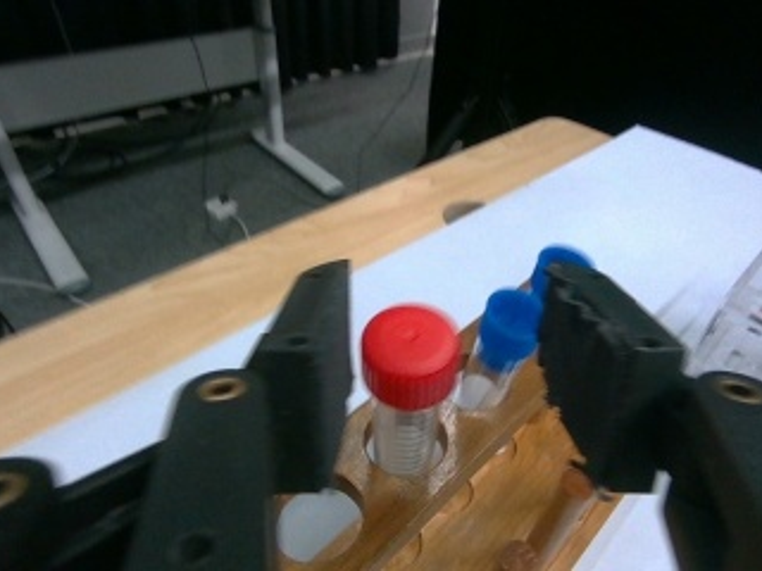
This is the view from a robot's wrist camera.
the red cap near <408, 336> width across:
0.8 inches.
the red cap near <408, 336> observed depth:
4.2 inches.
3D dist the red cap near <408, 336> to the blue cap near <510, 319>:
1.3 inches.
